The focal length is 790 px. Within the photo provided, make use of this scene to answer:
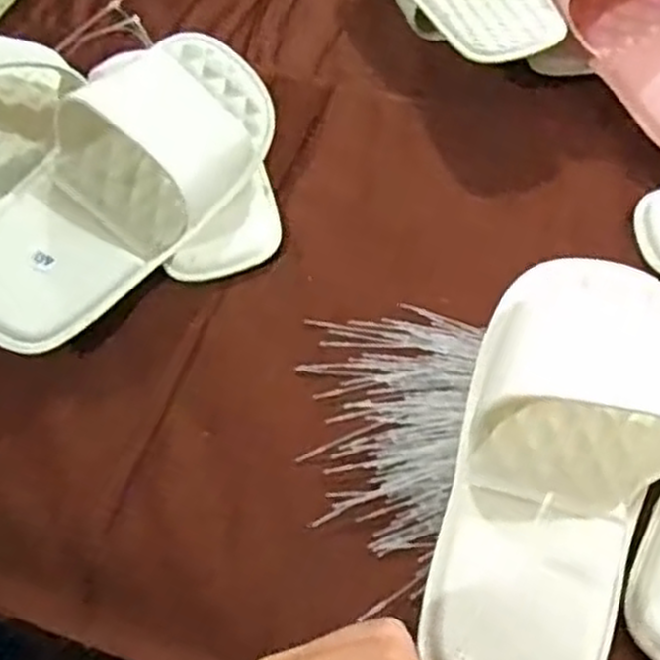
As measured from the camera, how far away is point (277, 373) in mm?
437

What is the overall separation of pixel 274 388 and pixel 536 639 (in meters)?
0.19

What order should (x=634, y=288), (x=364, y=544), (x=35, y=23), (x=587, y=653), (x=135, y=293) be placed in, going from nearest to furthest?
(x=587, y=653) < (x=364, y=544) < (x=634, y=288) < (x=135, y=293) < (x=35, y=23)

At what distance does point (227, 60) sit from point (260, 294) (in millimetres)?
160

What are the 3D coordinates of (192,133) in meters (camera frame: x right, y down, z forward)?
(-0.081, -0.116, 0.487)

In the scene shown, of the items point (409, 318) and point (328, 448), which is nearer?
point (328, 448)

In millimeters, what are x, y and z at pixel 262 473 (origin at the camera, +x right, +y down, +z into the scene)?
(-34, 73, 402)

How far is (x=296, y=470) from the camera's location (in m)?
0.40

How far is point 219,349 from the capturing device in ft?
1.49

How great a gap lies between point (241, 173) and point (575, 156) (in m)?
0.22

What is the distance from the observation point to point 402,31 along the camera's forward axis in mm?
613

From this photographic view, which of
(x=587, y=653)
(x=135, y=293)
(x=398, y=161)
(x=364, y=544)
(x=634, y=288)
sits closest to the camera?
(x=587, y=653)

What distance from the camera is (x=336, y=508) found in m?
0.39

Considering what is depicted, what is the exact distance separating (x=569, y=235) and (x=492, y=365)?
0.461 feet

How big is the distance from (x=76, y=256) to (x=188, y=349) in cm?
8.3

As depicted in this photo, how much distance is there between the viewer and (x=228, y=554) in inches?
15.28

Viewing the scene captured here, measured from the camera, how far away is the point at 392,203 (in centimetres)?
51.1

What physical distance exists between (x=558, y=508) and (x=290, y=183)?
0.923 feet

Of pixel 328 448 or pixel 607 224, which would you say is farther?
pixel 607 224

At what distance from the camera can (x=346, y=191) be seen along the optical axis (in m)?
0.52

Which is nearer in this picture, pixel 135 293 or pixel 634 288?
pixel 634 288

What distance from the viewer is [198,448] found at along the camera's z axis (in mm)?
422

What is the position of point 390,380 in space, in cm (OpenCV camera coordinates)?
(3.3, 2.8, 42.7)
